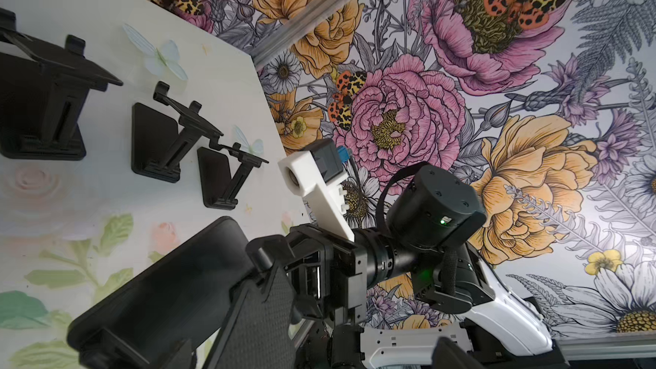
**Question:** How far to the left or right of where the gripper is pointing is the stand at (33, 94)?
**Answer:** Left 33.2 cm.

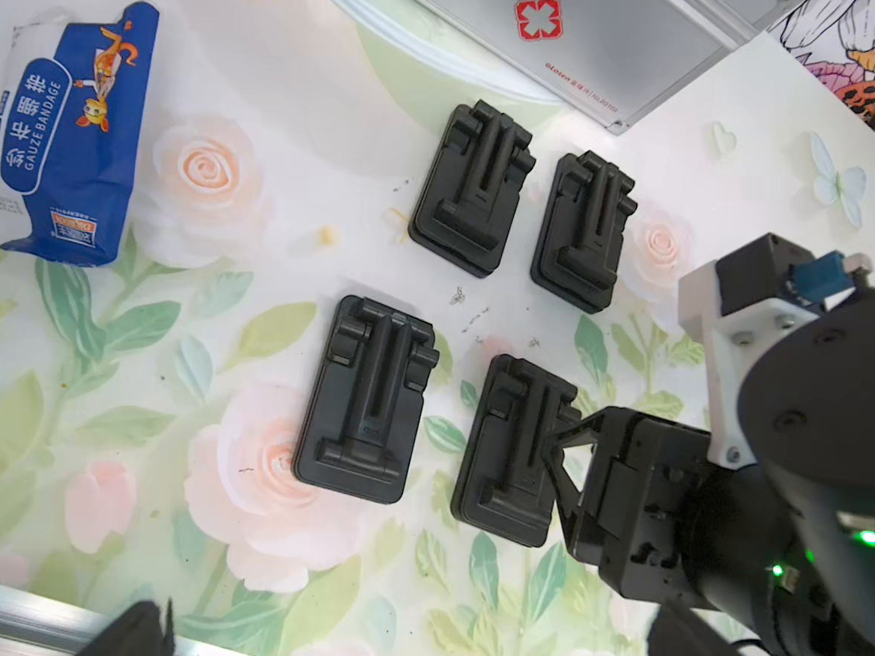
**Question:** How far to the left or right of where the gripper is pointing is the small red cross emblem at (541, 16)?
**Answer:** Right 9.6 cm.

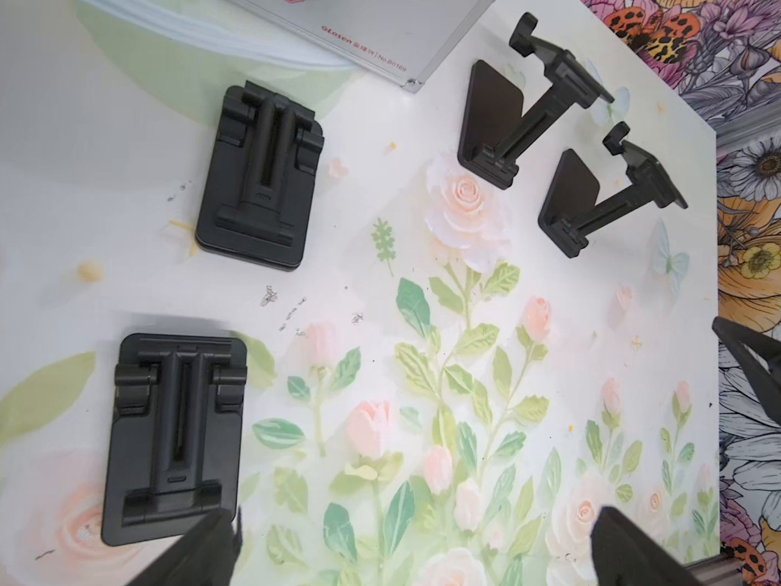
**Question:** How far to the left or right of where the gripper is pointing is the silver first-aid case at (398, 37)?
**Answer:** Left 1.6 cm.

